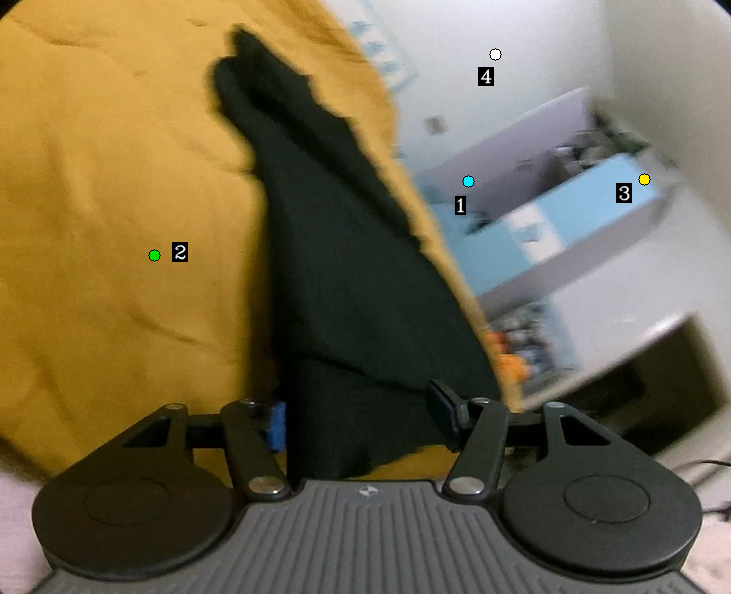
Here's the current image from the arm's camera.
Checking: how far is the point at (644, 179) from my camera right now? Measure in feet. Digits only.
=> 5.2
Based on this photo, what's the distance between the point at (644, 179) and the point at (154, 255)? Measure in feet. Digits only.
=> 8.3
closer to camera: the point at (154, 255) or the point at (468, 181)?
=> point at (154, 255)
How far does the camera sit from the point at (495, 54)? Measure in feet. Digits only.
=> 5.9
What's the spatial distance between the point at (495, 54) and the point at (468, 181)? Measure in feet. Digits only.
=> 3.3
